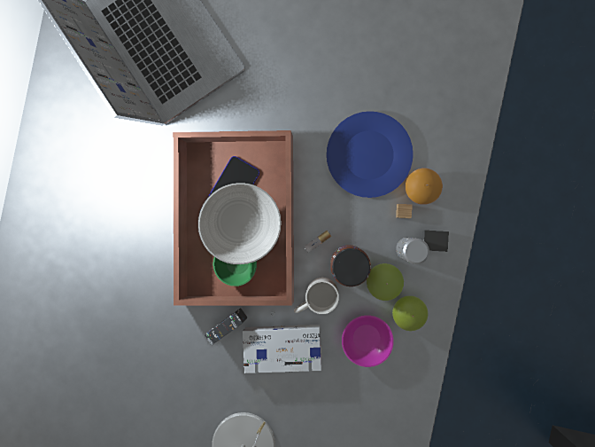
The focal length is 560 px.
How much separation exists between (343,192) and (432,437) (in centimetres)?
122.3

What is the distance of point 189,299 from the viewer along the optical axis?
48.64 inches

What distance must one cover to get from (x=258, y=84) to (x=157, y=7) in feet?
0.97

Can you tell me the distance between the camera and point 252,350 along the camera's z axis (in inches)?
48.78

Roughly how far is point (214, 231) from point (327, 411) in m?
0.49

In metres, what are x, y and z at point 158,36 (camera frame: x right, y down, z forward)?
(-0.323, -0.432, 1.292)

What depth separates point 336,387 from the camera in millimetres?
1276

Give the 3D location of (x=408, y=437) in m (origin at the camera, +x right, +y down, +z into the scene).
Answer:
(0.253, 0.486, 1.266)

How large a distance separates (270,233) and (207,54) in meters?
0.44

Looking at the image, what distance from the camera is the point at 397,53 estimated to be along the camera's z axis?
4.173 feet

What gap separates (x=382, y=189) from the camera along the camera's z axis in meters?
1.26

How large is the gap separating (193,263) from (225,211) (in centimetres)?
16.1

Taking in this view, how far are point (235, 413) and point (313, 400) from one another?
0.18 m

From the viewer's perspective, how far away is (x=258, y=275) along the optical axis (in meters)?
1.28

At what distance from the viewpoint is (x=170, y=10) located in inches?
50.85

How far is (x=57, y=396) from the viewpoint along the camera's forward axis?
1.31m

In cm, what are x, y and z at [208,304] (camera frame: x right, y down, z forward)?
(-19.4, 17.7, 121.9)

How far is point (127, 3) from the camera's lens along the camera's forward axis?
1297mm
